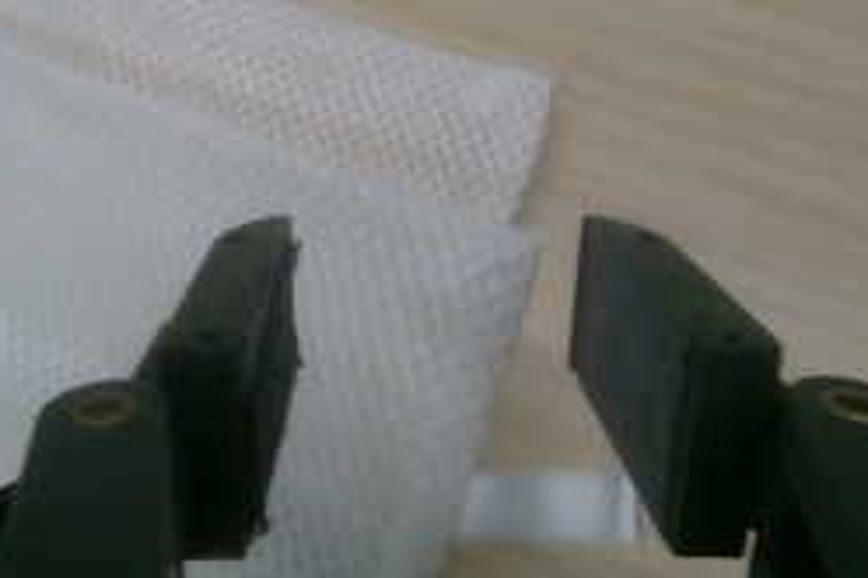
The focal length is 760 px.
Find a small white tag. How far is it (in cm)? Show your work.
Location: (544, 506)
Edges: (550, 539), (552, 469)
Span in the image = √((552 − 550)² + (539 − 469)²) = 70 px
Physical span ≈ 1.5 cm
Distance from the camera = focal length × physical span / span in the image = 760 × 1.5 / 70 = 16.3 cm
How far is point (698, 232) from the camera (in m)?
0.187
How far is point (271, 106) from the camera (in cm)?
20.1
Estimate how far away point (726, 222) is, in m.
0.187
